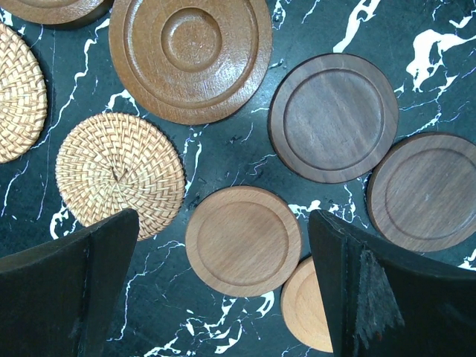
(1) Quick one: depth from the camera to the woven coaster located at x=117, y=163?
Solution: 0.216 meters
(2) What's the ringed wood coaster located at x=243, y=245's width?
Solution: 0.088 meters
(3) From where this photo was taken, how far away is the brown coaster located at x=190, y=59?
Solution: 0.199 meters
